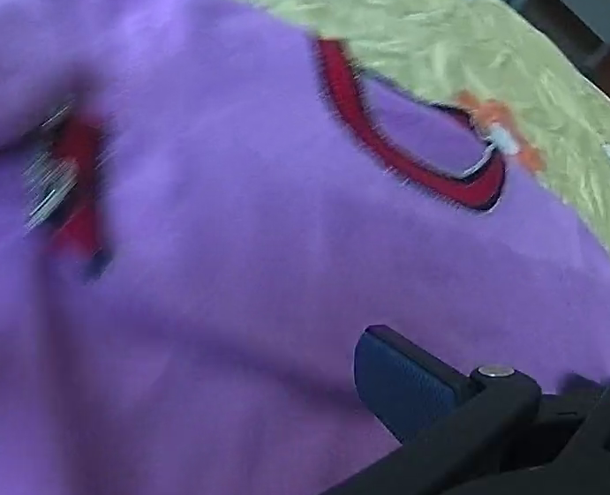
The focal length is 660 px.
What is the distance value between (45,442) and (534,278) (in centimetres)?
32.5

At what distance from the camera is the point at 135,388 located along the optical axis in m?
0.210

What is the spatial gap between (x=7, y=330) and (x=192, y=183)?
106 millimetres

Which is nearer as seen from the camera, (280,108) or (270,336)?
(270,336)

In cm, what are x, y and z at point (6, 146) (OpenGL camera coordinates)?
(-10.6, 3.5, -21.6)

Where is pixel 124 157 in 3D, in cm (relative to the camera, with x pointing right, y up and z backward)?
(-7.1, 3.5, -25.2)

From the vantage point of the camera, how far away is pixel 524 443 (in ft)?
0.308

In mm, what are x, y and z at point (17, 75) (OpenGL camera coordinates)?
(-102, 61, -213)

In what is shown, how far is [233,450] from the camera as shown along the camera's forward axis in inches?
8.70

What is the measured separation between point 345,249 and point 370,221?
0.032m

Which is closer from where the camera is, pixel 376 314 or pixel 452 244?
pixel 376 314

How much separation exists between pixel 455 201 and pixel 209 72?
6.84 inches

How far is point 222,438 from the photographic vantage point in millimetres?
221

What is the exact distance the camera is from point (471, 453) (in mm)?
81

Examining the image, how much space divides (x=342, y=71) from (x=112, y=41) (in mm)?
146

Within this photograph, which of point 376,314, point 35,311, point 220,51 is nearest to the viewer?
point 35,311

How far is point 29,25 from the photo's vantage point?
0.250 m

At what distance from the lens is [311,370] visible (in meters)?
0.258

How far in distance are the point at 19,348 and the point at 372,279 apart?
0.561 feet

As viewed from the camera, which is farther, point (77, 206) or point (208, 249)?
point (208, 249)

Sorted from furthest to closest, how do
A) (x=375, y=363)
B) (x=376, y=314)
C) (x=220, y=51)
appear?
1. (x=220, y=51)
2. (x=376, y=314)
3. (x=375, y=363)

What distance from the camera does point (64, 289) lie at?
207 millimetres

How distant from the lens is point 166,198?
0.253 metres
